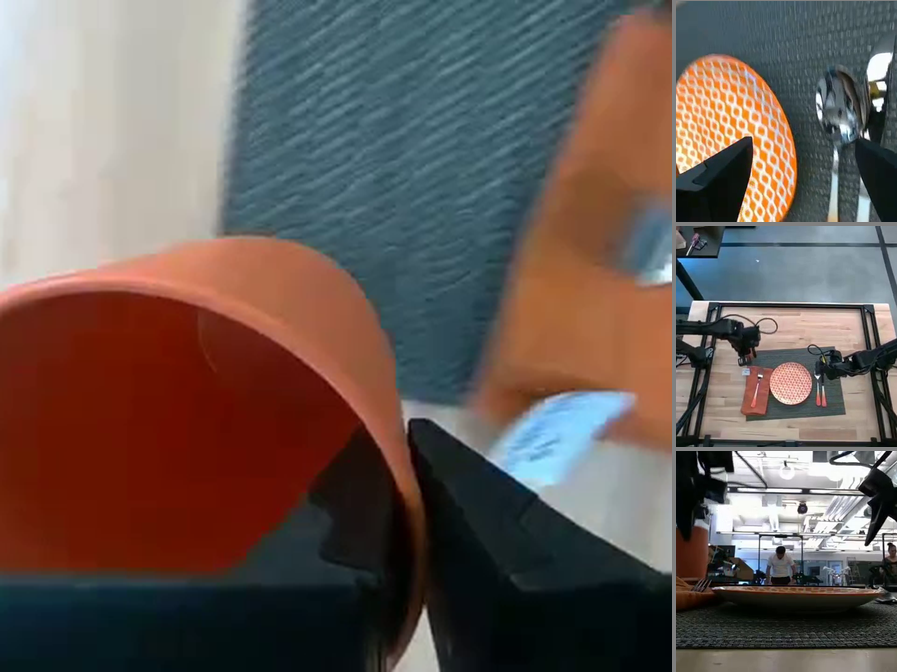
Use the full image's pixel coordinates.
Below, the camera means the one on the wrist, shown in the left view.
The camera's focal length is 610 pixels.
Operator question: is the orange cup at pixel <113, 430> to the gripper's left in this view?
Yes
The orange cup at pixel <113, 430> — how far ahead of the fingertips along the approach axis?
2.1 centimetres
